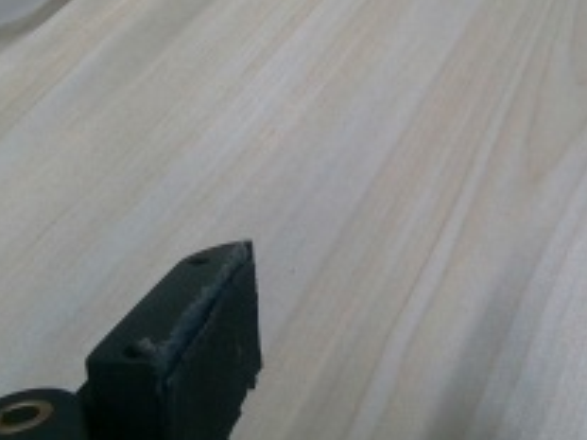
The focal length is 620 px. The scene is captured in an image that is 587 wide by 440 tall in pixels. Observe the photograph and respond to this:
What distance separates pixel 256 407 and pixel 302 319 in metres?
0.022

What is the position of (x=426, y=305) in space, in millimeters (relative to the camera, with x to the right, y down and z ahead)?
(32, 20, 142)

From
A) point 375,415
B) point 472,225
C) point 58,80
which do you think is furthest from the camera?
point 58,80

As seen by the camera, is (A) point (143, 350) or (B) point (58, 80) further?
(B) point (58, 80)

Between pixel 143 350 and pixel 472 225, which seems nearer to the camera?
pixel 143 350

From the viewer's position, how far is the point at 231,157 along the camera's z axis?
0.162 metres

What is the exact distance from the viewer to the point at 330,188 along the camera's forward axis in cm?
15.7

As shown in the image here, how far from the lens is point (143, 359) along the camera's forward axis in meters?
0.068

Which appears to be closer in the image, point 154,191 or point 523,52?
point 154,191

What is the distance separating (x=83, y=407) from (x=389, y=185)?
103 mm

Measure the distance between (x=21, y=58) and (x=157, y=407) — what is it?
0.447 ft

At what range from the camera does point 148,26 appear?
18.2cm

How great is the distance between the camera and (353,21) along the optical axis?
0.603 ft

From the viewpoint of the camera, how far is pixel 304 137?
0.540 ft

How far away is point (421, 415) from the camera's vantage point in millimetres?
130

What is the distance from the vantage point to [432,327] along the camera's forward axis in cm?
13.9

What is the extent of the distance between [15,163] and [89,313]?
0.144 feet

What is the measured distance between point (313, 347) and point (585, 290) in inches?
2.70

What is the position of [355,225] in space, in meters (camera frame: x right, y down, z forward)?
(0.016, 0.001, 0.152)

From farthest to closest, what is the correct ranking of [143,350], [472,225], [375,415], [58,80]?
[58,80], [472,225], [375,415], [143,350]

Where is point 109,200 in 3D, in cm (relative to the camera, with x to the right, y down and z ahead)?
(-4.2, -0.4, 15.6)

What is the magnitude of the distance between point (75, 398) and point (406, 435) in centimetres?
7.9

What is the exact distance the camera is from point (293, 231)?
152 millimetres
